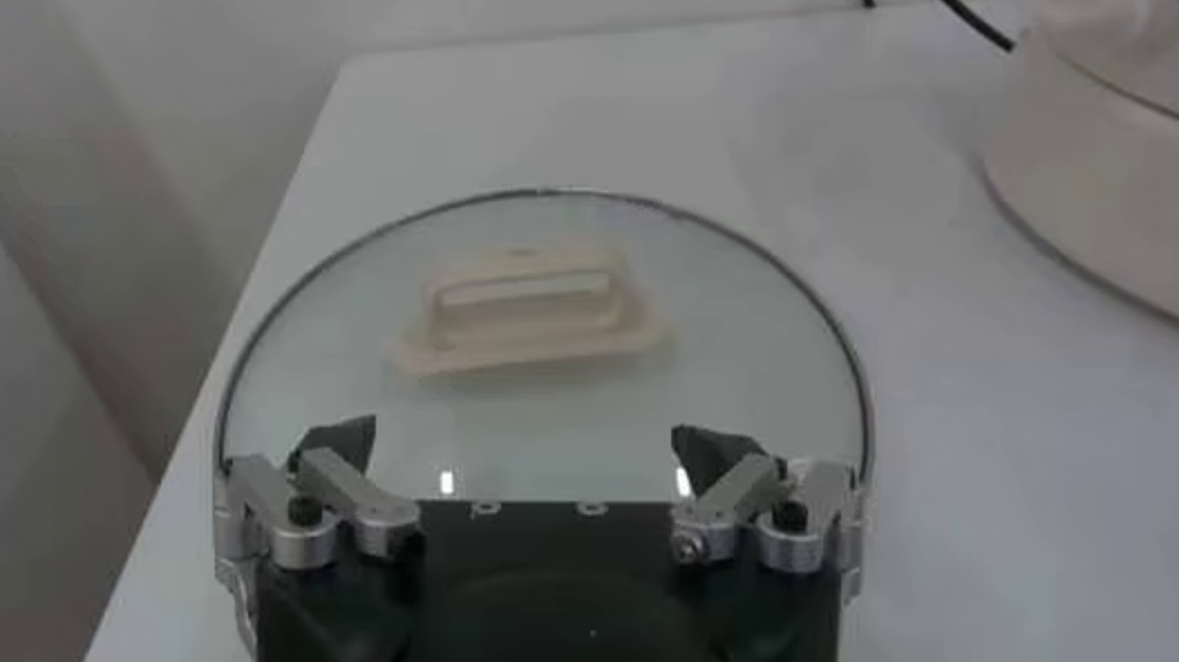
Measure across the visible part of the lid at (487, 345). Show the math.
Real size ≈ 28.1 cm
Opposite edges: (249, 345), (846, 345)
Apparent size = 846 - 249 = 597 px
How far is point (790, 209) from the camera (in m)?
0.417
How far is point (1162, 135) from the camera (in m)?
0.297
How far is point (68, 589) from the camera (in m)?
0.649
